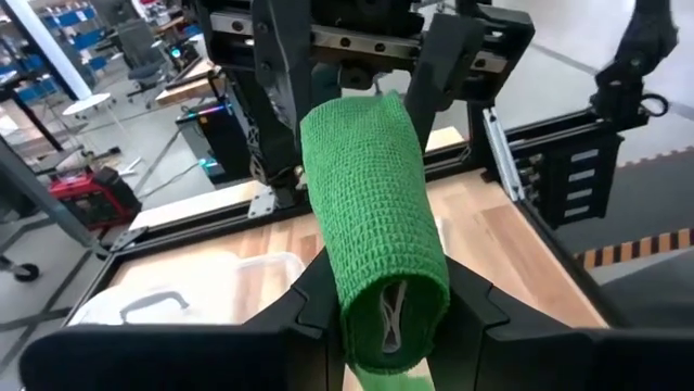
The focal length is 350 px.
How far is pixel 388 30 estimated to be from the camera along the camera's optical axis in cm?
19.6

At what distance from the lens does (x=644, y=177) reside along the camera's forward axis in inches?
58.37

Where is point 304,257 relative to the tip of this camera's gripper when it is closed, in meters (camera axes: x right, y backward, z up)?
(-0.083, -0.463, -0.078)

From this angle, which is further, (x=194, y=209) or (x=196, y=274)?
(x=194, y=209)

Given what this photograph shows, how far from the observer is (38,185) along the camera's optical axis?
188.5cm

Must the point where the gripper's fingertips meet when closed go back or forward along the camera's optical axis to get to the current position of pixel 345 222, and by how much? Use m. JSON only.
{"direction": "back", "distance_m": 0.024}

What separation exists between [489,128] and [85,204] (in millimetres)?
2807

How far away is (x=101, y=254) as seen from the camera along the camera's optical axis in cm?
223.0

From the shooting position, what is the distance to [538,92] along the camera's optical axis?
8.026 ft

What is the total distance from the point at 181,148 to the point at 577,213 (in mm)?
3399

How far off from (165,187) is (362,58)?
2946 millimetres

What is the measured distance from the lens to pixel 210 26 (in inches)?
7.44

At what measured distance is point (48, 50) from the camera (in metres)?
2.813

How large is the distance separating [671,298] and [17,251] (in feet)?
12.116

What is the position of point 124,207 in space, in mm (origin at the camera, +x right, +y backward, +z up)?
(-1597, -2473, -68)

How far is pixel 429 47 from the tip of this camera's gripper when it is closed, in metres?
0.121

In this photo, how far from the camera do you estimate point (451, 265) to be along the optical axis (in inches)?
3.37

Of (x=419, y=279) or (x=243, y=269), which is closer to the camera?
(x=419, y=279)

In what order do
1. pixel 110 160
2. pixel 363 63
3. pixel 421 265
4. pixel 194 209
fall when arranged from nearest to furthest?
1. pixel 421 265
2. pixel 363 63
3. pixel 194 209
4. pixel 110 160

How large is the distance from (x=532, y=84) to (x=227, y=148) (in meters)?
2.253

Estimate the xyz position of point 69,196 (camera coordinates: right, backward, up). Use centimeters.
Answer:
(-193.8, -241.1, 1.6)

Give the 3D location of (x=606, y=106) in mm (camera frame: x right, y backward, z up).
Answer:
(449, -605, 159)

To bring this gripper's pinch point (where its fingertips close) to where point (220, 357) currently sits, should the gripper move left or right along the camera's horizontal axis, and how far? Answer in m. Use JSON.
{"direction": "left", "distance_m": 0.023}

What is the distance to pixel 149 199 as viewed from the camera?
267.8 cm

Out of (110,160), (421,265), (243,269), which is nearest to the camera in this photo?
(421,265)

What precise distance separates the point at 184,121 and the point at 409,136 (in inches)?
99.61

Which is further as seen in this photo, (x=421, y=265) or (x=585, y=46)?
(x=585, y=46)
